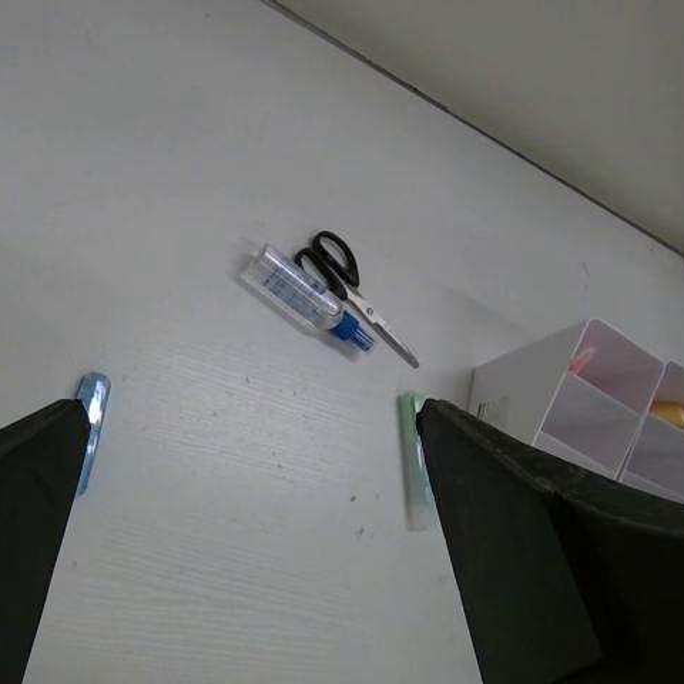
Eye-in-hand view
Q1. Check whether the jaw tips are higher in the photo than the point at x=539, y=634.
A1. Yep.

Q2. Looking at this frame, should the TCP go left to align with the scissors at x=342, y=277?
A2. Nope.

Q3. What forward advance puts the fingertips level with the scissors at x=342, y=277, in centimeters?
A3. 29.8

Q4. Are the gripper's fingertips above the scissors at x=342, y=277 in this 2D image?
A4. Nope.

